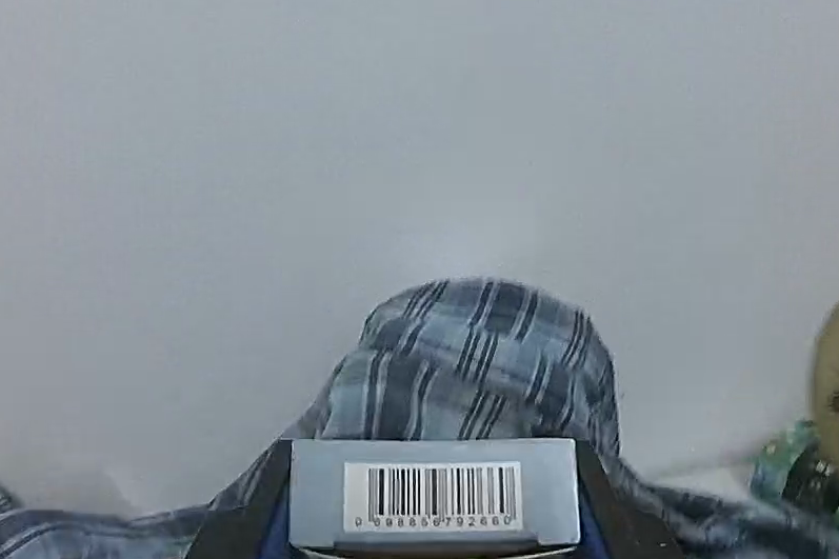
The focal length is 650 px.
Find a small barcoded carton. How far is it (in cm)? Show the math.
Location: (435, 495)
Edge pixels: (287, 499), (579, 498)
Size in the image = sqrt((579 - 287)^2 + (499 - 498)^2) = 292 px
Actual size: about 4.8 cm
Depth = focal length * actual size / size in the image = 650 * 4.8 / 292 = 10.7 cm
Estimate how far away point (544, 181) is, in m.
0.459
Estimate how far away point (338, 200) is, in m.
0.430
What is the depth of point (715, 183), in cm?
49.2
